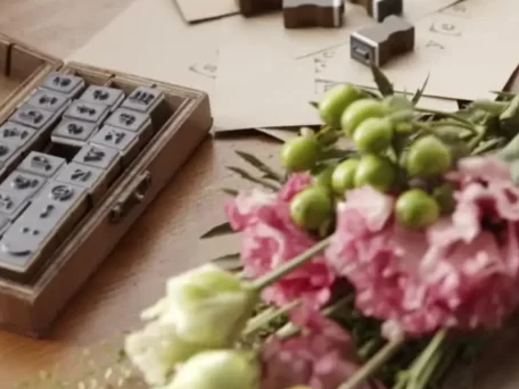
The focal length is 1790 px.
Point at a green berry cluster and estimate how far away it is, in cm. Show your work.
Position in the image: (369, 159)
Opposite edges: (281, 152), (451, 166)
Size in pixels = sqrt((451 - 281)^2 + (166 - 152)^2) = 171 px
True size: about 5.2 cm
Depth = focal length * true size / size in pixels = 1790 * 5.2 / 171 = 54.4 cm
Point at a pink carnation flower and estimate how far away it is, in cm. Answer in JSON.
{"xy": [450, 254], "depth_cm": 52.2}
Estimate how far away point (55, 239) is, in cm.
59.3
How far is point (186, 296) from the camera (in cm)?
50.6
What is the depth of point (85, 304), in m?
0.605
